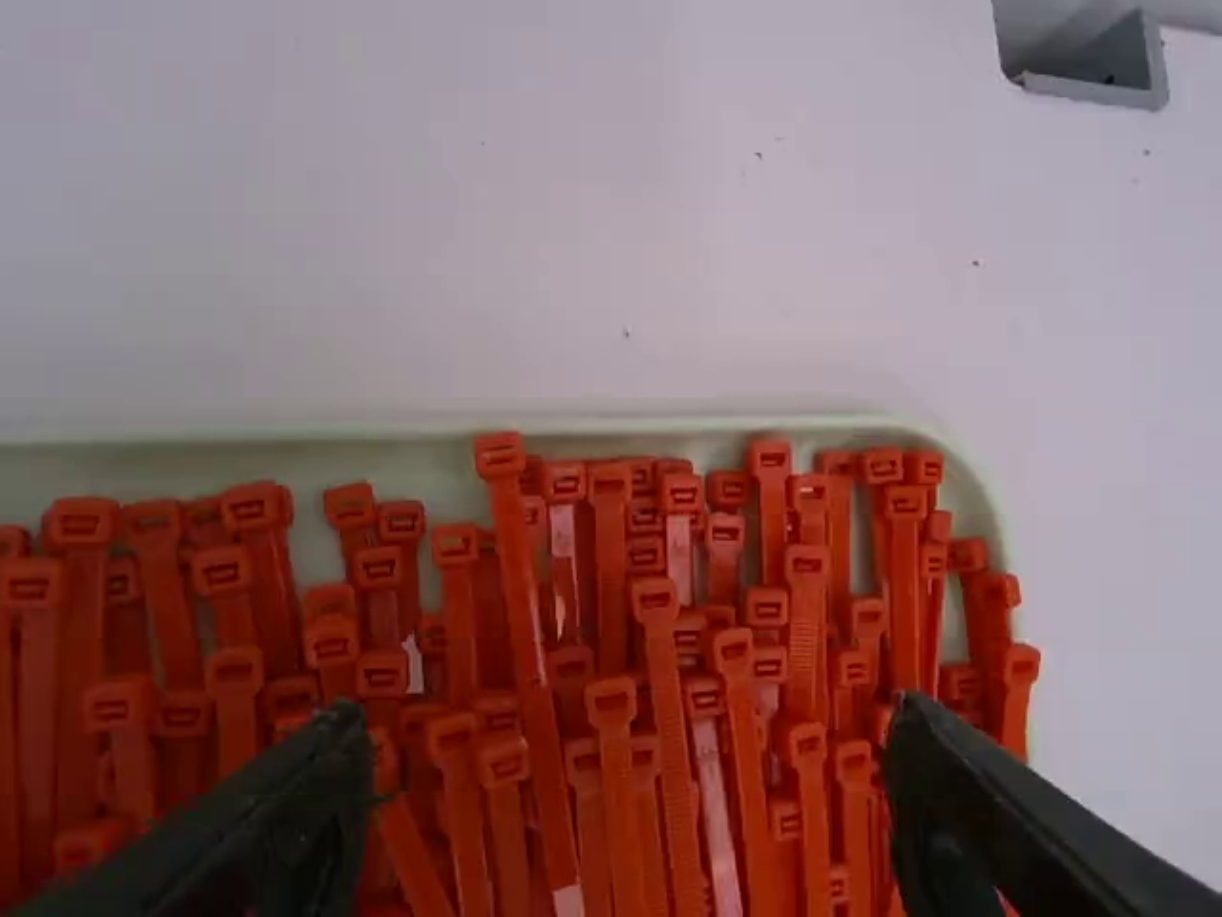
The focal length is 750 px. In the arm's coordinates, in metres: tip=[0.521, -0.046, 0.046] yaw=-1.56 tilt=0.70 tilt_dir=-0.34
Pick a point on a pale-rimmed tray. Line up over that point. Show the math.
Pale-rimmed tray: at (287, 449)
Spot straight below the gripper: (558, 696)
Error right in the image ~ -0.051 m
Error up in the image ~ 0.048 m
Image right, in the arm's axes = (cos(yaw), sin(yaw)) = (cos(-1.56), sin(-1.56)) = (0.011, -1.000)
Image up, in the arm's axes = (-sin(yaw), cos(yaw)) = (1.000, 0.011)
Move = error right * image right + error up * image up = -0.051 * (0.011, -1.000) + 0.048 * (1.000, 0.011) = (0.047, 0.052) m
New position = tip + move = (0.521, -0.046) + (0.047, 0.052) = (0.568, 0.006) m
Distance to move = sqrt(0.047**2 + 0.052**2) = 0.070 m
Lined up before moving (within 0.02 m)? 0.070 >= 0.02, so no
